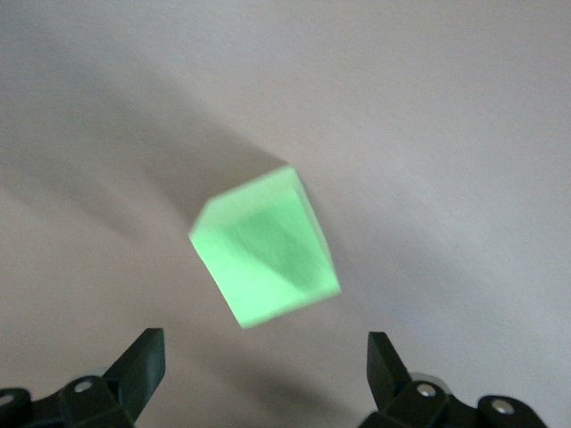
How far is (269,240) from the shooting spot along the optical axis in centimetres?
16.6

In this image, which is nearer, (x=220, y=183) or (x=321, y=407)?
(x=220, y=183)

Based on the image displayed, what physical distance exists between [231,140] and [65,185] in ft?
0.36

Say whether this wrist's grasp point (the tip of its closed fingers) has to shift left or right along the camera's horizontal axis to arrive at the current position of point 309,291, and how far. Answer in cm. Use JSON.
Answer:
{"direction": "right", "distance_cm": 2.1}

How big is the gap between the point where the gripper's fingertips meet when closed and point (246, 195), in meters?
0.08

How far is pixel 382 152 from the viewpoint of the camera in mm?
221

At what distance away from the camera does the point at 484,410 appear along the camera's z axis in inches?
3.75

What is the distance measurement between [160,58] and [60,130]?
75 millimetres

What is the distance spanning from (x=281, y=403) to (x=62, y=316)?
0.18m

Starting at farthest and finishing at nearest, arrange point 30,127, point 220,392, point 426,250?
point 220,392 → point 426,250 → point 30,127

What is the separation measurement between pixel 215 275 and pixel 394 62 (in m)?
0.16

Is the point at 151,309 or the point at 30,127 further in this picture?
the point at 151,309

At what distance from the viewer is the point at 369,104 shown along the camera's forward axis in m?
0.21

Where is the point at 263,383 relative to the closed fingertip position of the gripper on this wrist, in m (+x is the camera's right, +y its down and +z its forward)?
(-0.009, 0.071, 0.111)

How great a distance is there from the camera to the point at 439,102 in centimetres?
21.2

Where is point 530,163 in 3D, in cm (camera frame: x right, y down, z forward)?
(16.2, -3.6, 22.9)

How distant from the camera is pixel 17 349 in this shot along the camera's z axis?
25.4 cm

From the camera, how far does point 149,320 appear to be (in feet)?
0.83

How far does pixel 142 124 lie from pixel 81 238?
0.09m

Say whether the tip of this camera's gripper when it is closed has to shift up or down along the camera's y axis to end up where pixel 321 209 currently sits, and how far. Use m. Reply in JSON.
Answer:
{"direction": "up", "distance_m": 0.068}

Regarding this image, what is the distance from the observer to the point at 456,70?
8.15 inches

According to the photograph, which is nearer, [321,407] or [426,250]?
[426,250]

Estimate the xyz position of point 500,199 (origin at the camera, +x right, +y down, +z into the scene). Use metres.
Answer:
(0.145, -0.013, 0.235)

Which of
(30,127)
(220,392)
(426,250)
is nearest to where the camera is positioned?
(30,127)

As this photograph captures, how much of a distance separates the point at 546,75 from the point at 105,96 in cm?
26.6

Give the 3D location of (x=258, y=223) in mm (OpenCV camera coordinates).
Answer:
(-14, 3, 162)

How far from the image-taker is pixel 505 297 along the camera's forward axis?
26.2 cm
